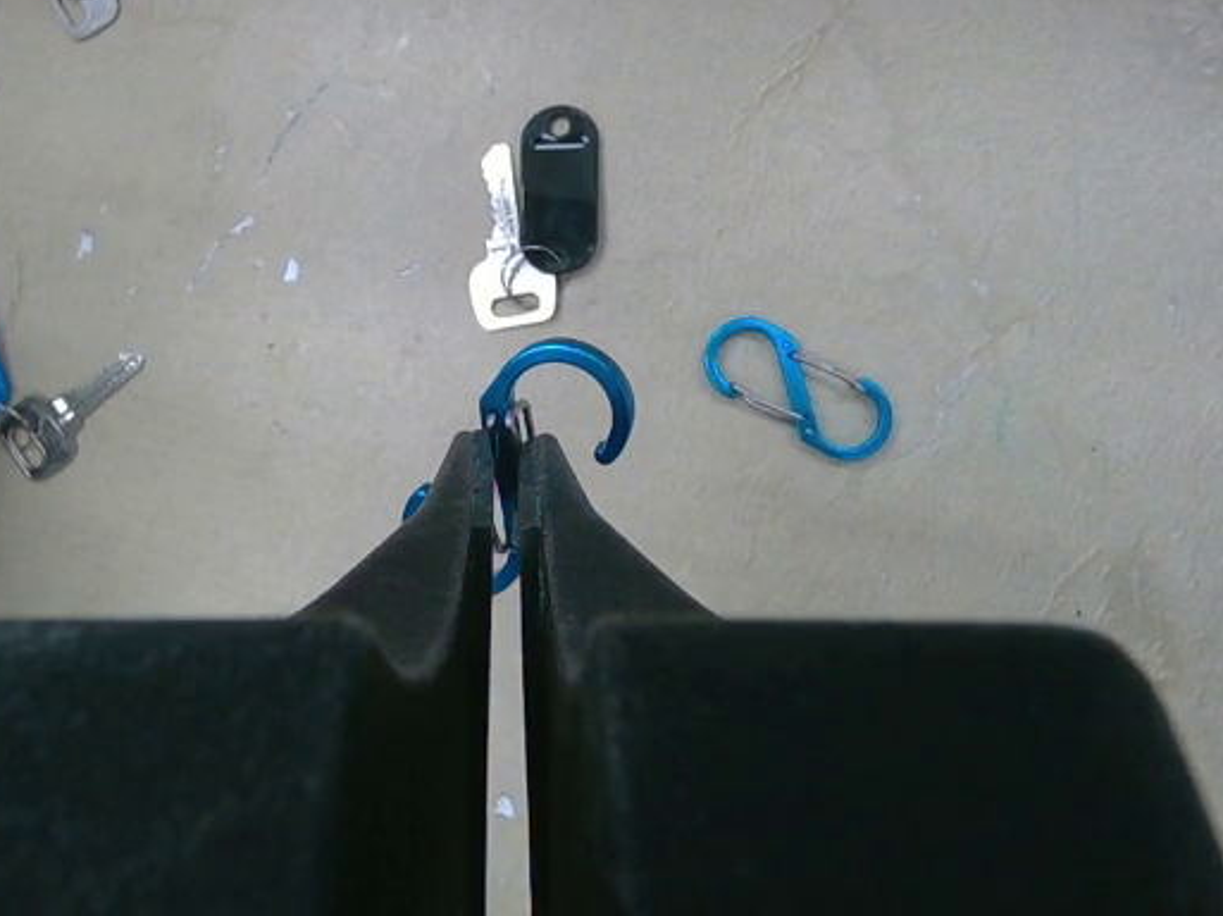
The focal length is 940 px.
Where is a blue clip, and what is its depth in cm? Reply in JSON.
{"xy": [790, 354], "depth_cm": 24.6}
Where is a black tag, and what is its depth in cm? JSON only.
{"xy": [561, 141], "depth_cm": 26.5}
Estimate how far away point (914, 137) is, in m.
0.250
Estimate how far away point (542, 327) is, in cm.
26.5
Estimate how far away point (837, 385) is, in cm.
24.8
